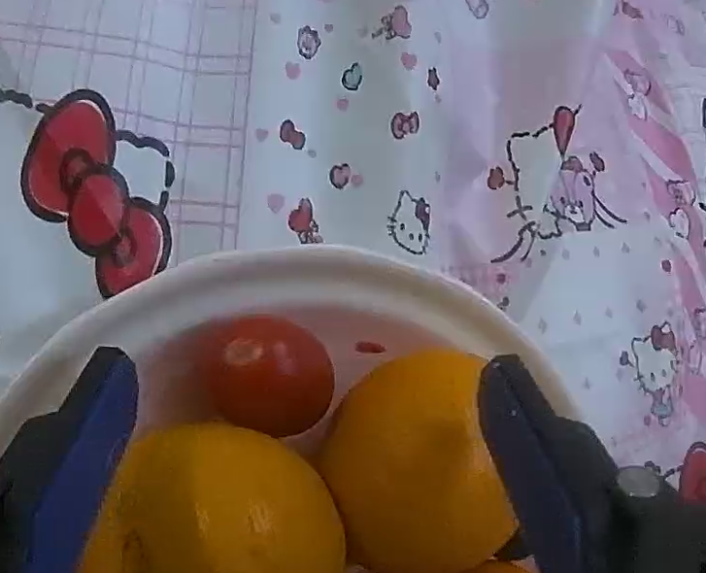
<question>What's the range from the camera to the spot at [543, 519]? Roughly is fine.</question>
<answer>3 inches</answer>
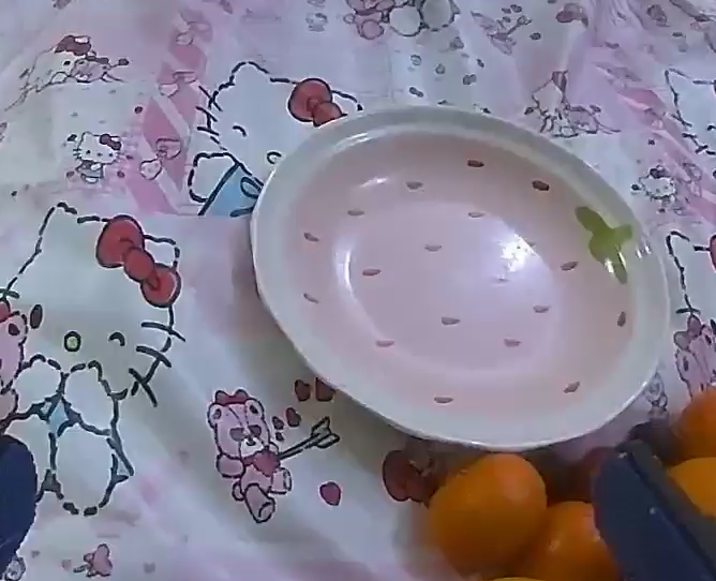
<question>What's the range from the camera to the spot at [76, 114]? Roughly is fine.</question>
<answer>12 inches</answer>
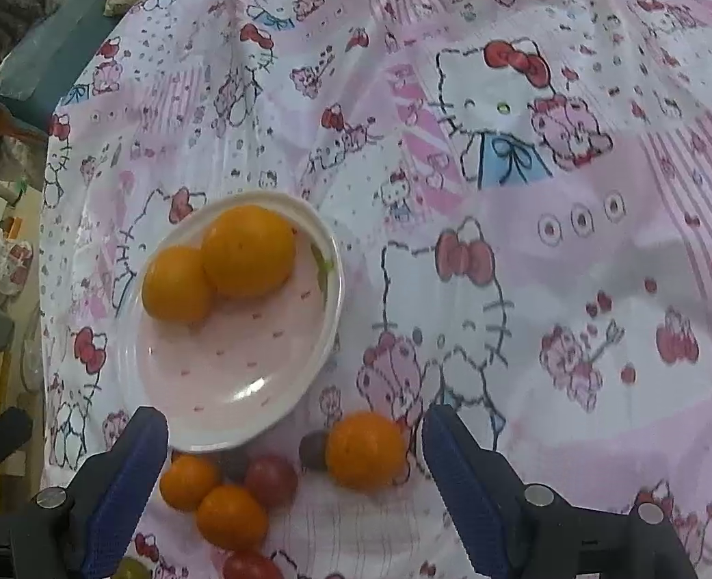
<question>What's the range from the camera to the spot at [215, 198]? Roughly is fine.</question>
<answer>14 inches</answer>
